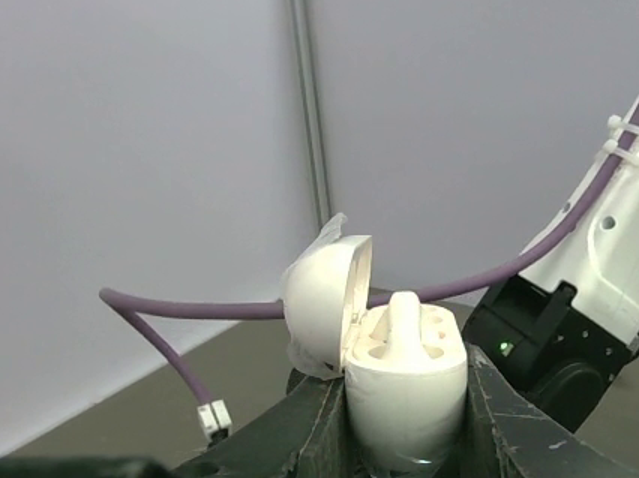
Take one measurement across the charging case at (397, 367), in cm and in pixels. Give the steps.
Actual size ~ 4.7 cm
Edges: (324, 246), (448, 451)
Apparent size = sqrt((448 - 324)**2 + (451 - 246)**2) = 240 px
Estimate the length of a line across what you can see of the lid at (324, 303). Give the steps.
Actual size ~ 2.3 cm
Edges: (320, 361), (330, 245)
Apparent size = sqrt((330 - 320)**2 + (361 - 245)**2) = 116 px
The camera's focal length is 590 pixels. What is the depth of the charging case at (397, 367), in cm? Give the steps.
Depth = focal length * actual size / apparent size = 590 * 4.7 / 240 = 11.6 cm
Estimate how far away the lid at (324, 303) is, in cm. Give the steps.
Depth = focal length * actual size / apparent size = 590 * 2.3 / 116 = 11.7 cm
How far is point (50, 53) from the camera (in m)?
0.653
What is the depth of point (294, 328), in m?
0.110
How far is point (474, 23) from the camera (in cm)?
82.5
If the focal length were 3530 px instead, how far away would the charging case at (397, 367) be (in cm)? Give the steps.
Depth = focal length * actual size / apparent size = 3530 * 4.7 / 240 = 69.1 cm
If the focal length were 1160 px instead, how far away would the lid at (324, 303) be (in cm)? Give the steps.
Depth = focal length * actual size / apparent size = 1160 * 2.3 / 116 = 23.0 cm
